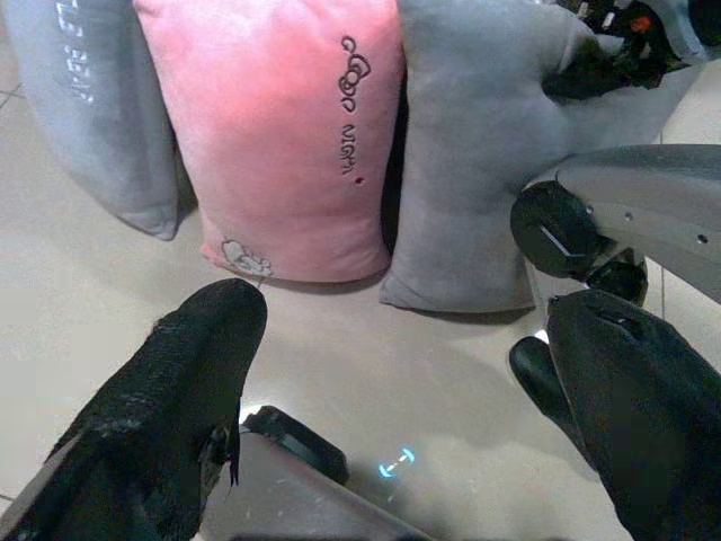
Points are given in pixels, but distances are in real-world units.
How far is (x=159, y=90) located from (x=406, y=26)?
304 millimetres

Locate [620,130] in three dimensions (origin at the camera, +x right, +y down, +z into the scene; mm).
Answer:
(221, -123, 398)

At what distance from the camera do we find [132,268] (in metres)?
0.680

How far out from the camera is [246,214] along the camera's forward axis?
52.8 cm

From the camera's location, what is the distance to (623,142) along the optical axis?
409mm

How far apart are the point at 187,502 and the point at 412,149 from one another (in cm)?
44.2

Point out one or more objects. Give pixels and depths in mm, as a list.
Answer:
- grey plush pillow (473, 157): 429 mm

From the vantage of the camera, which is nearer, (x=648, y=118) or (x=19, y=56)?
(x=648, y=118)

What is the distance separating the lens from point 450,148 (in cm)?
43.7

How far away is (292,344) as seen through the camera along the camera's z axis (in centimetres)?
64.8

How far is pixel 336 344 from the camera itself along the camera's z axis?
2.134ft

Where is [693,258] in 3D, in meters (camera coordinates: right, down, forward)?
(0.207, -0.008, 0.290)

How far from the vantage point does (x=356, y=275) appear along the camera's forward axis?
640 mm

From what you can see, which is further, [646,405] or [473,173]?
[473,173]

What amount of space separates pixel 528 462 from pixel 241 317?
618 millimetres

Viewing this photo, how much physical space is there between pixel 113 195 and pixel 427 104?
0.455 meters

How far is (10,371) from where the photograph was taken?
622 millimetres

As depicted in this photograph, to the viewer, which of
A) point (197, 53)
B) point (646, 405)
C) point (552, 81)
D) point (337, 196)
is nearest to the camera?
point (646, 405)
